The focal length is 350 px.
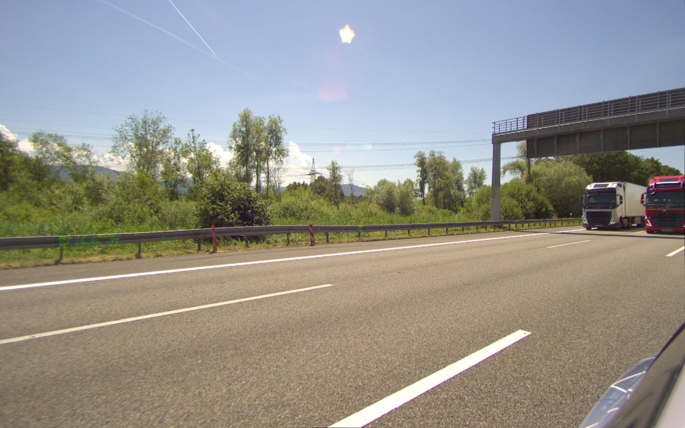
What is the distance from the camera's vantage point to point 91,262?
10.00m

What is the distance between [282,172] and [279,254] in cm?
3051

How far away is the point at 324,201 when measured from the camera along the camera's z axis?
42032 millimetres

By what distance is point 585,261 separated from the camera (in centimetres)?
1012

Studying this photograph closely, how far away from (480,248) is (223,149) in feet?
111

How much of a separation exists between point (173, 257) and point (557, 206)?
58331 mm

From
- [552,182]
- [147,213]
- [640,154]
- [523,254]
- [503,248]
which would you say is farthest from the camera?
[640,154]

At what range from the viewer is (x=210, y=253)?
1213 centimetres

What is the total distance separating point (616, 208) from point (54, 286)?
35368 millimetres

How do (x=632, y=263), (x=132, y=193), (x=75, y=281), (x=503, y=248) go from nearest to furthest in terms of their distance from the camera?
1. (x=75, y=281)
2. (x=632, y=263)
3. (x=503, y=248)
4. (x=132, y=193)

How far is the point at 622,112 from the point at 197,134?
33457 mm

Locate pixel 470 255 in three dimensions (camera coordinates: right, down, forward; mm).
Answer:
(4372, 1438, 11704)

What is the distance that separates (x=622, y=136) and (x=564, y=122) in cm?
365

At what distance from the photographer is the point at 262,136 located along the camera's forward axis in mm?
43641

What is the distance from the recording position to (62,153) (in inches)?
1461

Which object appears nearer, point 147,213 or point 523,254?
point 523,254

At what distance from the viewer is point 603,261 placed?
10.1 m

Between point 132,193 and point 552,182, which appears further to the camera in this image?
point 552,182

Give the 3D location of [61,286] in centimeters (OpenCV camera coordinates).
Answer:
(-546, 145, 699)

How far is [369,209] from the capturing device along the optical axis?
129ft

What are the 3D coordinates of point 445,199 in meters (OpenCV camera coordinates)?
(23.45, -2.21, 77.38)

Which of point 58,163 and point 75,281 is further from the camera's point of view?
point 58,163

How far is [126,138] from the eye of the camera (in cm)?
3331
